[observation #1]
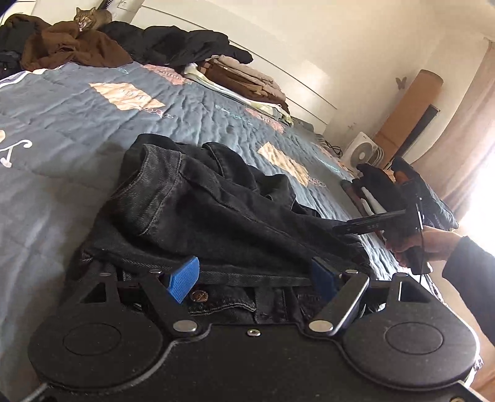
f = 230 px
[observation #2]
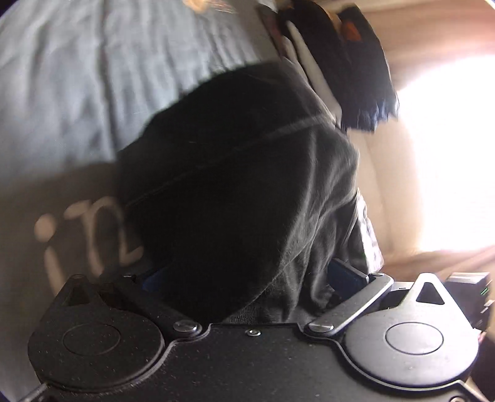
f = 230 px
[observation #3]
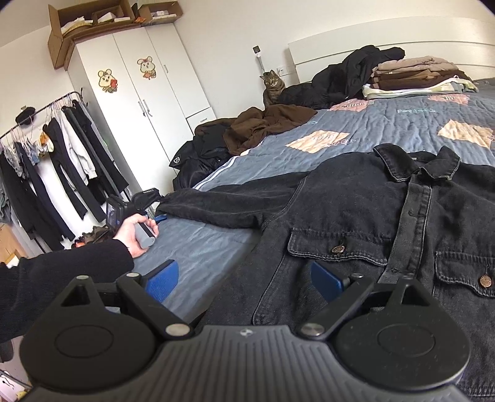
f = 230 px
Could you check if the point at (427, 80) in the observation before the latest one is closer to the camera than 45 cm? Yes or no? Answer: No
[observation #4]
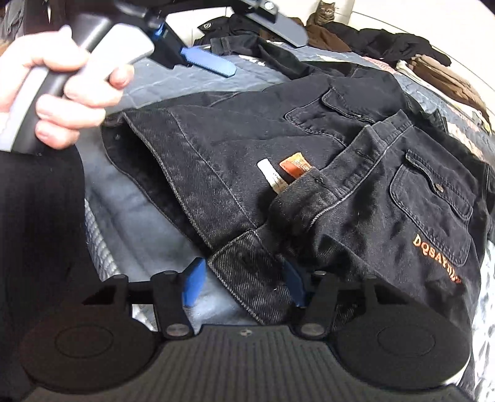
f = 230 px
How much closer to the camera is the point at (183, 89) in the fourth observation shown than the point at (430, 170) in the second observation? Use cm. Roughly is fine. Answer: 77 cm
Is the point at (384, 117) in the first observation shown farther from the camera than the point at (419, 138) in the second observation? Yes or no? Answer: Yes
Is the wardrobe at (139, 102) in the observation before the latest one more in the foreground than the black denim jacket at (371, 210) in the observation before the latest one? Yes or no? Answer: No
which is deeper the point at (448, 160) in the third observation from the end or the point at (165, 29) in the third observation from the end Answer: The point at (448, 160) in the third observation from the end
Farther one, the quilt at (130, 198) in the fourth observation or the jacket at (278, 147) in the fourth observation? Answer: The jacket
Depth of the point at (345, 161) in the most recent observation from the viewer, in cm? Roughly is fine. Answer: About 25 cm
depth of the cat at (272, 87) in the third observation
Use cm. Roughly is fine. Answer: About 142 cm
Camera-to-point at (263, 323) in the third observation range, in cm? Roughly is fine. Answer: About 24 cm
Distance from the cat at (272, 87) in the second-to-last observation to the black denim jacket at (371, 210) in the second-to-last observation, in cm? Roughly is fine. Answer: About 138 cm
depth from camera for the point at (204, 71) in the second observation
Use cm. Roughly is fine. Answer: About 19 cm
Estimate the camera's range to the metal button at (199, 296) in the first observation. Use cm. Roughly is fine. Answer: About 20 cm
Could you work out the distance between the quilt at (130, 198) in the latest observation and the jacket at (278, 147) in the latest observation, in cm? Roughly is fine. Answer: About 16 cm
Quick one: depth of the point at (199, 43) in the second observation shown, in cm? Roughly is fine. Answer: About 19 cm
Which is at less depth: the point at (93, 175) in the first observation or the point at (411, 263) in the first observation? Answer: The point at (93, 175) in the first observation
